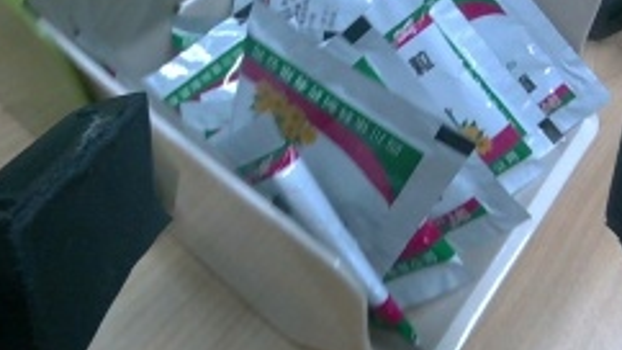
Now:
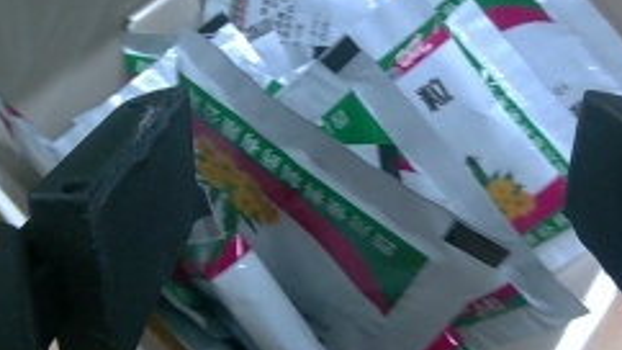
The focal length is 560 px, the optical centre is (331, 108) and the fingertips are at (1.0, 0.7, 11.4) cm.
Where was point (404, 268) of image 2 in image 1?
[406, 165]
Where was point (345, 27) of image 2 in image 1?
[351, 14]
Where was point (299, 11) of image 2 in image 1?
[313, 3]
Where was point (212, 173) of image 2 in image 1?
[265, 110]
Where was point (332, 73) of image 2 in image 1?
[349, 43]
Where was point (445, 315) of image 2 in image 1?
[431, 202]
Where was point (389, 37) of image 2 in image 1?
[390, 20]
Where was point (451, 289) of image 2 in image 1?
[436, 177]
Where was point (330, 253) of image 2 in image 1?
[354, 160]
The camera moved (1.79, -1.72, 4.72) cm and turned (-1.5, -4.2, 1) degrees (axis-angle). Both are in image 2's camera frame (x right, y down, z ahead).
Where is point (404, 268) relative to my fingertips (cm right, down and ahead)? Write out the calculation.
Same point in image 1: (406, 165)
Lens distortion: small
With the camera's turn undone = (406, 165) rotated by (1.5, 4.2, -1) degrees = (449, 149)
Parallax in y = 149 - 268 = -119 px
Pixels from centre = 149 - 108 = 41 px
Depth = (focal length * move down - pixels from centre * move ahead) / parallax = (560 * (-1.72) - 41 * 4.72) / (-119) = (-963.2 - 193.52) / (-119) = -1156.72 / (-119) = 9.7 cm
Right of the camera = (x - centre x) * depth / focal length = (404 - 331) * 9.7 / 560 = 1.3 cm
Down from the camera = (y - centre y) * depth / focal length = (268 - 108) * 9.7 / 560 = 2.8 cm
From the fingertips = (right, down, depth) - fingertips = (1.3, 2.8, 9.7) - (1.0, 0.7, 11.4) = (0.3, 2.1, -1.7) cm
Between the fingers? maybe
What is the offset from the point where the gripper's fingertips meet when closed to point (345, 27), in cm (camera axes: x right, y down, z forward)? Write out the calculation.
Same point in image 1: (351, 14)
Lens distortion: small
With the camera's turn undone = (351, 14) rotated by (1.5, 4.2, -1) degrees = (391, -2)
Parallax in x = 391 - 345 = 46 px
Pixels from centre = 391 - 331 = 60 px
Depth = (focal length * move right - pixels from centre * move ahead) / parallax = (560 * 1.79 - 60 * 4.72) / 46 = (1002.4 - 283.2) / 46 = 719.2 / 46 = 15.6 cm
Right of the camera = (x - centre x) * depth / focal length = (345 - 331) * 15.6 / 560 = 0.4 cm
Down from the camera = (y - centre y) * depth / focal length = (27 - 108) * 15.6 / 560 = -2.3 cm
From the fingertips = (right, down, depth) - fingertips = (0.4, -2.3, 15.6) - (1.0, 0.7, 11.4) = (-0.6, -3.0, 4.2) cm
Between the fingers? no
